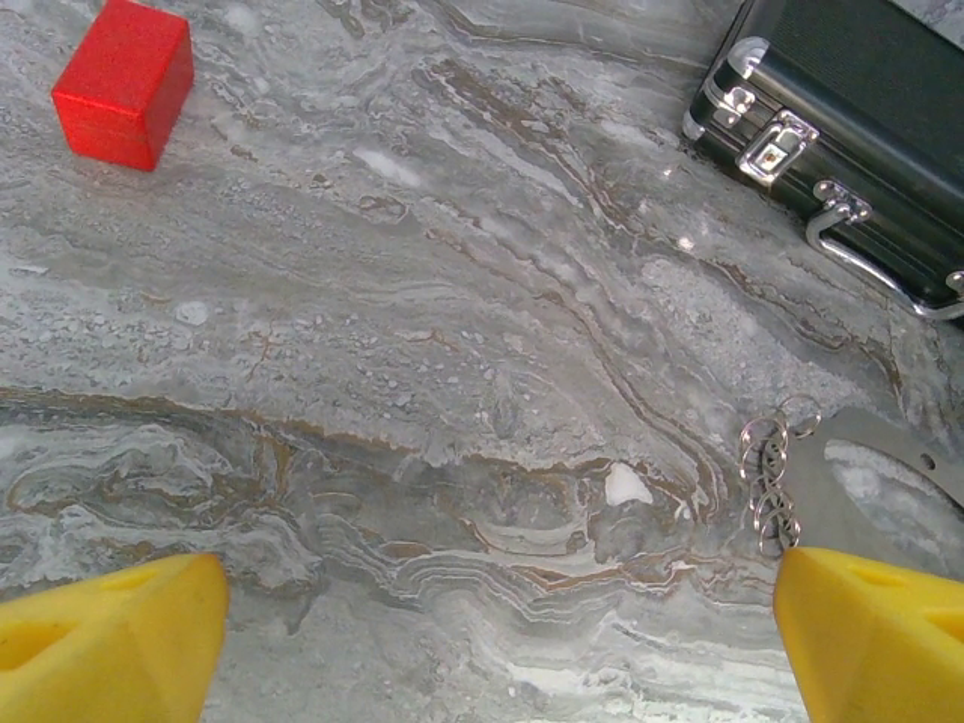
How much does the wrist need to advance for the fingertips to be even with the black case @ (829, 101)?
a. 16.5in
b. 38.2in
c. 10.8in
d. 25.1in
c
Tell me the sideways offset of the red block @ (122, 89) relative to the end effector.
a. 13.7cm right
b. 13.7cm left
b
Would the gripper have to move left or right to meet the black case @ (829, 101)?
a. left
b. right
b
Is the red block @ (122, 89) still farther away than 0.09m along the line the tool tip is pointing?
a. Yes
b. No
a
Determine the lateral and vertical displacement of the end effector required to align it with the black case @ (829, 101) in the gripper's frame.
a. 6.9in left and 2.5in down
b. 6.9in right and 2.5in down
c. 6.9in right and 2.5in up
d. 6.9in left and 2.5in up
c
